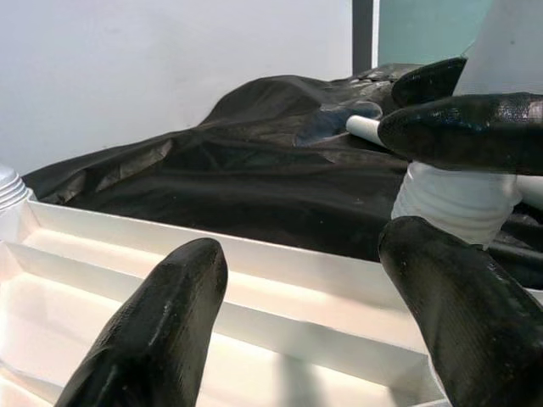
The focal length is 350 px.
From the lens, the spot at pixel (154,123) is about 58 centimetres away.
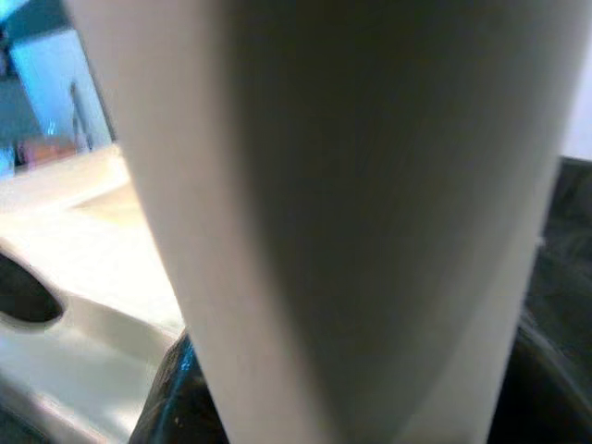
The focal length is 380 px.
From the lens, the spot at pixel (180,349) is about 7 centimetres away.
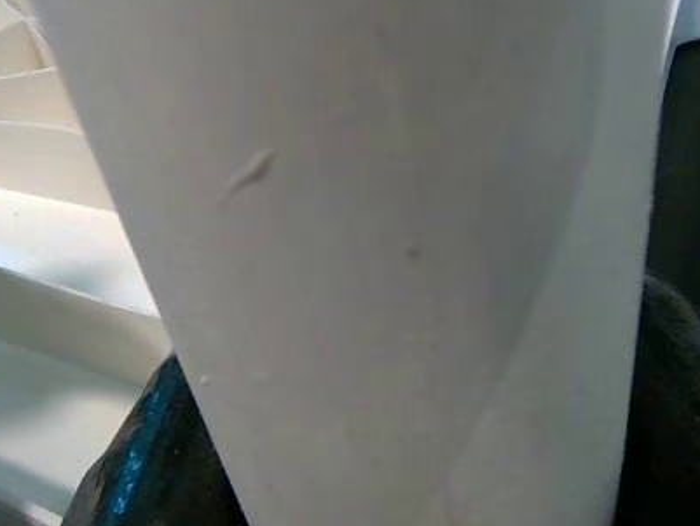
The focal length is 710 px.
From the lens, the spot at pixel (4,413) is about 19 centimetres away.
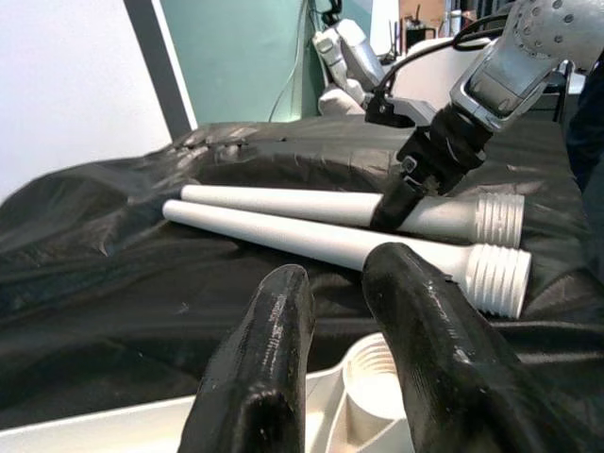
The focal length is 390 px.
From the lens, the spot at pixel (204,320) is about 29 centimetres away.
